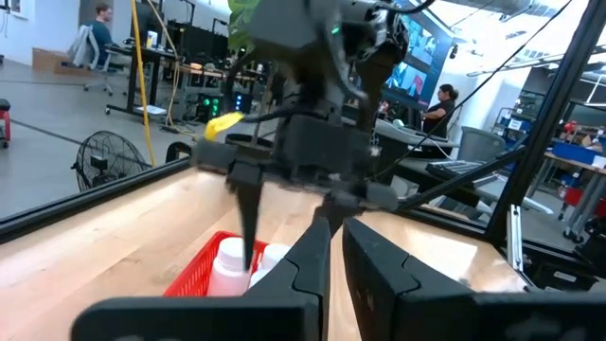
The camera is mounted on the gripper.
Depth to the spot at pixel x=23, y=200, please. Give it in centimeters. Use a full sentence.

In this image, the depth of the spot at pixel x=23, y=200 is roughly 189.3 cm.

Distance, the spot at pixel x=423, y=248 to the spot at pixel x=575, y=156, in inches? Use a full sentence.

A string stretched from the spot at pixel x=423, y=248 to the spot at pixel x=575, y=156 would measure 156.1 in.

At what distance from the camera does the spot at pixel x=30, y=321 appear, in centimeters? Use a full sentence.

The spot at pixel x=30, y=321 appears at a camera distance of 25.9 cm.

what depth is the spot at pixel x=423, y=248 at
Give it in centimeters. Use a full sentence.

The distance between the lens and the spot at pixel x=423, y=248 is 60.9 cm.

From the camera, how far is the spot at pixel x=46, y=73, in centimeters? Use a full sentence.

In this image, the depth of the spot at pixel x=46, y=73 is roughly 457.7 cm.

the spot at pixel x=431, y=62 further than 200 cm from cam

no

